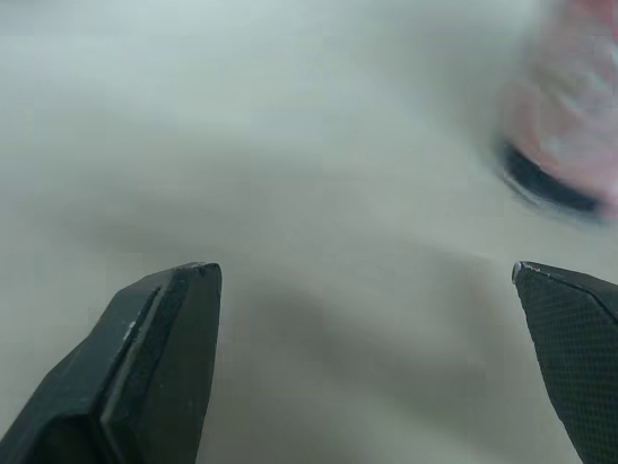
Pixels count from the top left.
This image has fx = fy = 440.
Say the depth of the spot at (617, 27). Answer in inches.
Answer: Roughly 4.0 in.
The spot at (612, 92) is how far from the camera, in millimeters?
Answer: I'd estimate 108 mm.
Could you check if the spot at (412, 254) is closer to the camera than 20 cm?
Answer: yep
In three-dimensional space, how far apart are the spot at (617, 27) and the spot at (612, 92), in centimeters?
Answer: ~1.6 cm
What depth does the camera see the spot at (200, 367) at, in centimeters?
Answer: Its depth is about 8.1 cm.
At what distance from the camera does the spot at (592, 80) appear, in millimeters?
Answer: Somewhere near 111 mm.
